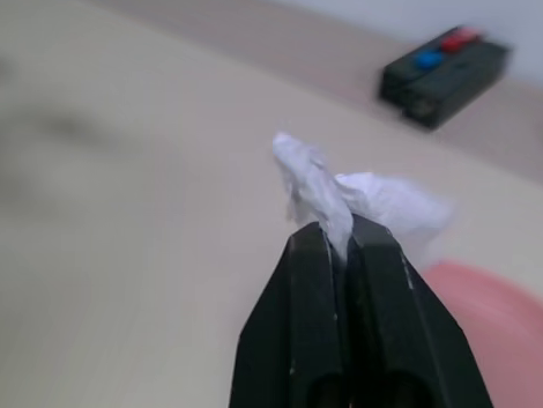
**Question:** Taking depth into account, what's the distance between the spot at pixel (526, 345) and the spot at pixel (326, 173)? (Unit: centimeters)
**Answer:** 23.7 centimeters

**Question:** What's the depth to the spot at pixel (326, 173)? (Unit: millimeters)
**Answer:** 101 millimeters

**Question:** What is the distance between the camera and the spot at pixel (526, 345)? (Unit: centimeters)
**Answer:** 26.7 centimeters

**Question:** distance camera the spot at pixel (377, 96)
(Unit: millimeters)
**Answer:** 513 millimeters

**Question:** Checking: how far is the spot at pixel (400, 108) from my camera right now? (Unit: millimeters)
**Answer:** 481 millimeters

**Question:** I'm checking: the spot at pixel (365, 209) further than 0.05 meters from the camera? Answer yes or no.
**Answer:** Yes

